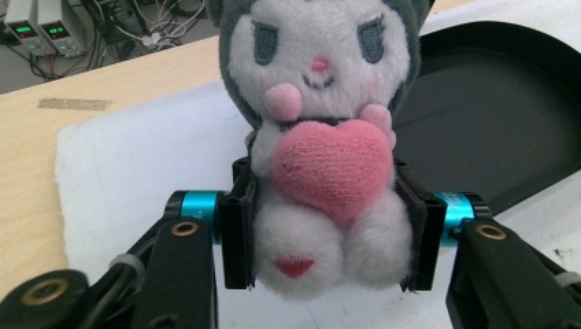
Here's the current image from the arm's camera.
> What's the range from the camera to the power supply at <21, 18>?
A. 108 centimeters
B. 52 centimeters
A
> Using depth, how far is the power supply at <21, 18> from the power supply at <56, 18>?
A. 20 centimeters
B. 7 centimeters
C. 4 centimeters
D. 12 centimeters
D
